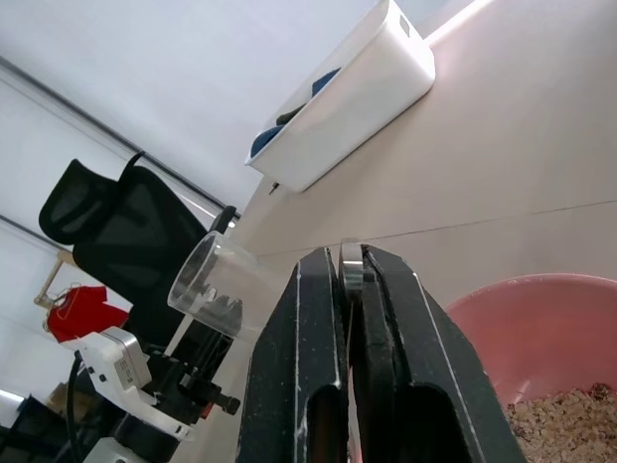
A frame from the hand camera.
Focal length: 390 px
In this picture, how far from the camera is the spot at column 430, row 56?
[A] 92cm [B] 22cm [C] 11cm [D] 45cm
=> [D]
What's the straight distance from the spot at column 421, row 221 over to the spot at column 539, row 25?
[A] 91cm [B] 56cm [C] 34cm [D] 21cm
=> [D]
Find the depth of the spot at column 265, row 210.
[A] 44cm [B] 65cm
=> [B]
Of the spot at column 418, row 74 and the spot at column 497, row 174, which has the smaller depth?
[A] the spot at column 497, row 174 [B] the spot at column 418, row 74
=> [A]
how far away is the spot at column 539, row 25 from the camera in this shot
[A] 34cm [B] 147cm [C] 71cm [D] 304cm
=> [A]
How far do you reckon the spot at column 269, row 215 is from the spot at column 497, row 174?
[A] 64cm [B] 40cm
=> [B]
